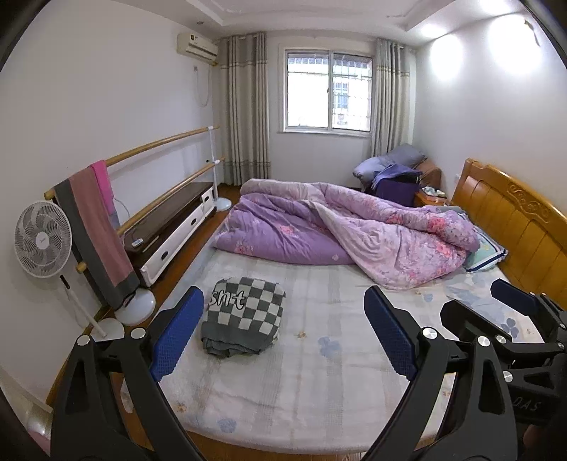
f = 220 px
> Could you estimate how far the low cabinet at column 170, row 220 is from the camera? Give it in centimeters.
Roughly 180.0cm from the viewpoint.
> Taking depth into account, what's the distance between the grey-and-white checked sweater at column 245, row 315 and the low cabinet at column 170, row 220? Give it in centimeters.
Close to 142.8cm.
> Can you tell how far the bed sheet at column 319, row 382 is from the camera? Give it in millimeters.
It's 590mm away.
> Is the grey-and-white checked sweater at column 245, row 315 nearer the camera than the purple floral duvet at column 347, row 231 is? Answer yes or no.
Yes
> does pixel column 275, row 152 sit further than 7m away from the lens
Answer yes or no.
No
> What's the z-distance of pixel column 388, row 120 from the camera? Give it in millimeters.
2758mm or so.
